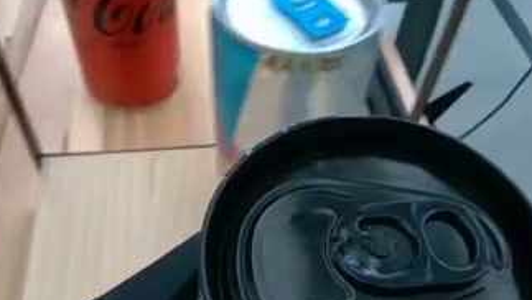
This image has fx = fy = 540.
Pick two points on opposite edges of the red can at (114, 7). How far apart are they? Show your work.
True size ~ 5.9 cm
Opposite edges: (65, 11), (174, 3)
Size in pixels = sqrt((174 - 65)**2 + (11 - 3)**2) = 109 px
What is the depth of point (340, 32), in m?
0.154
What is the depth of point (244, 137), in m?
0.175
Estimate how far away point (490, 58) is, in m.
1.758
